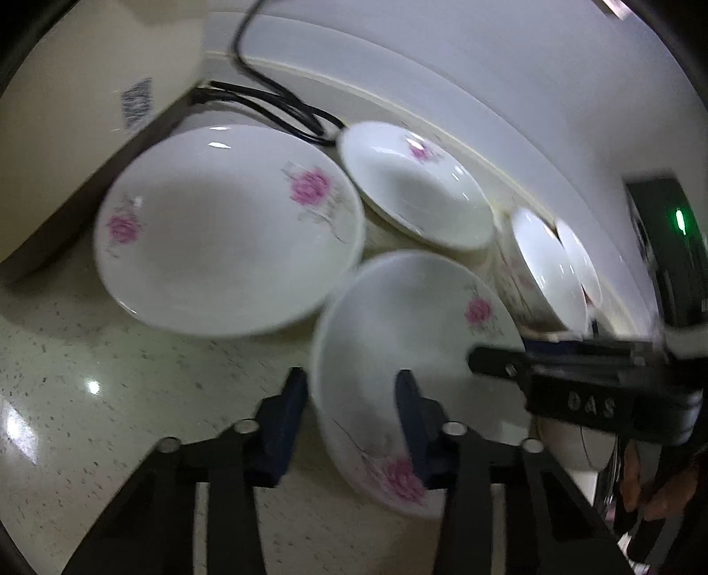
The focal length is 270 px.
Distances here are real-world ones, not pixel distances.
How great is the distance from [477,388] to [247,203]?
0.18 metres

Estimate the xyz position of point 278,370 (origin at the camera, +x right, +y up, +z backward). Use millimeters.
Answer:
(-35, -33, -123)

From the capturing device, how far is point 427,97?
199mm

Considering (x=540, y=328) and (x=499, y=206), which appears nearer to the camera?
(x=540, y=328)

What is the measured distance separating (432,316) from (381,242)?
6.0 centimetres

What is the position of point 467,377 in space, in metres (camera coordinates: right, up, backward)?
(0.071, -0.046, -0.152)

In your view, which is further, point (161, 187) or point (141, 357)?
point (161, 187)

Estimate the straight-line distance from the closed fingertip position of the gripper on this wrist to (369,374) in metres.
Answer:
0.009

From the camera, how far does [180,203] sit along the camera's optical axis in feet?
0.44

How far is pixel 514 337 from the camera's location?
0.16 meters

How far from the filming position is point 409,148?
8.88 inches

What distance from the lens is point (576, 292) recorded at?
176 millimetres

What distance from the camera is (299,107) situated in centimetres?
19.1

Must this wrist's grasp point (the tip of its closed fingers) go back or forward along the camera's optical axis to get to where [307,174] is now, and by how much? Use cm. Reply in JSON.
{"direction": "forward", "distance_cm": 2.8}

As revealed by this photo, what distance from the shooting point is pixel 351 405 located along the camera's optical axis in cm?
12.0

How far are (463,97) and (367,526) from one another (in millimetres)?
337

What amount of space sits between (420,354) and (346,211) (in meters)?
0.09

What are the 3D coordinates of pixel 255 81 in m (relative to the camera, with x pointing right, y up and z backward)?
(-0.095, 0.217, -0.189)

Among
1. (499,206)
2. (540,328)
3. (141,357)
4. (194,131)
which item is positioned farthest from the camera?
(499,206)

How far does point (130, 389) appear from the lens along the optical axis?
0.292 feet

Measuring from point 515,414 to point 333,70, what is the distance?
0.32m

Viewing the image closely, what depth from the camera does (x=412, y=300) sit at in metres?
0.15

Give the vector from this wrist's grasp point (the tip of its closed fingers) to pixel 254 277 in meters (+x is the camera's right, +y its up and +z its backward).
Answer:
(-0.051, 0.047, -0.004)

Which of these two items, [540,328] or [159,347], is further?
[540,328]

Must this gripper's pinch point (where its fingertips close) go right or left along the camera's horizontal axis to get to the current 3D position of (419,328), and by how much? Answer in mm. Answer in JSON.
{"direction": "right", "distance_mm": 39}

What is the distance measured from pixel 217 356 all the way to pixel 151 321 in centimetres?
3.6

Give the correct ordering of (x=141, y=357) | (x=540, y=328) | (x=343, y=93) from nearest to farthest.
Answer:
(x=141, y=357)
(x=540, y=328)
(x=343, y=93)
